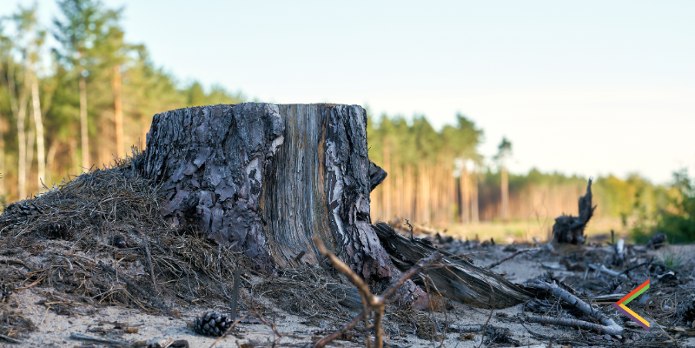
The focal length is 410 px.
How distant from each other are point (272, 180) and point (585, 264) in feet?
17.4

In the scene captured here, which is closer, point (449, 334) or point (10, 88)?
point (449, 334)

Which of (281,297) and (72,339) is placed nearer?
(72,339)

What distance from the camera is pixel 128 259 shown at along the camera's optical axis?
315 cm

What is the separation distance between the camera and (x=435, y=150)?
5169 centimetres

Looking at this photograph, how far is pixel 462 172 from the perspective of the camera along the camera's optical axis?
55344 mm

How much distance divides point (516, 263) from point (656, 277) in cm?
198

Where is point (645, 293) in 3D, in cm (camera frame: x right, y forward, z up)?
(331, 459, -133)

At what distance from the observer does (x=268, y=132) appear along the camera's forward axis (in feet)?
12.1

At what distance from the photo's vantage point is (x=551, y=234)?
28.3ft

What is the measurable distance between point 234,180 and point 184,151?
60 centimetres

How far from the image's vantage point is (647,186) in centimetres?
6025

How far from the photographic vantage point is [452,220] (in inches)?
2114

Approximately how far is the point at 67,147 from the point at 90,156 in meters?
2.68

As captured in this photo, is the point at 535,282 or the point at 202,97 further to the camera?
the point at 202,97

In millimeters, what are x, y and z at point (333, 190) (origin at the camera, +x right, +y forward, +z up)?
(-134, 3861, -158)

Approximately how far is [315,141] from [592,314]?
283 centimetres

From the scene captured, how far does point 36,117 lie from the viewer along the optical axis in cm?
2364

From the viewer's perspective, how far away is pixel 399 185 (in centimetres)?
4747

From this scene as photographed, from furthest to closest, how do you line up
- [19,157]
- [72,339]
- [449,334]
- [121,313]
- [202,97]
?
[202,97] → [19,157] → [449,334] → [121,313] → [72,339]

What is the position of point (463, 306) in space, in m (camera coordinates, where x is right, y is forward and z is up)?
(1.11, 3.96, -1.27)

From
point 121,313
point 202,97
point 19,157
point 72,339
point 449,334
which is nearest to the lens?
point 72,339

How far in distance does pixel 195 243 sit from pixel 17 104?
33.2m
